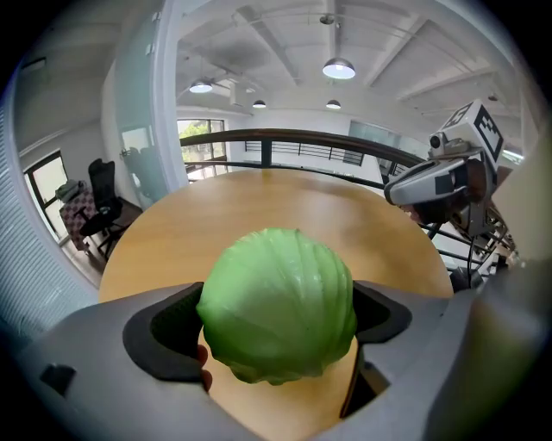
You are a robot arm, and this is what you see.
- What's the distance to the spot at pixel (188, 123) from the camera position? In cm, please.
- 346.5 centimeters
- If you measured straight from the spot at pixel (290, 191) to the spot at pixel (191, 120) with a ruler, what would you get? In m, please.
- 5.530 meters
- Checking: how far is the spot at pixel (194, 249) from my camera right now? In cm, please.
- 23.8 centimeters
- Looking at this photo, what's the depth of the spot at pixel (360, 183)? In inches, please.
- 26.0 inches
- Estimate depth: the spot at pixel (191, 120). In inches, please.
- 137.6 inches
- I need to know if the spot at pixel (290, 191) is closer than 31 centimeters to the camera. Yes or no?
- No
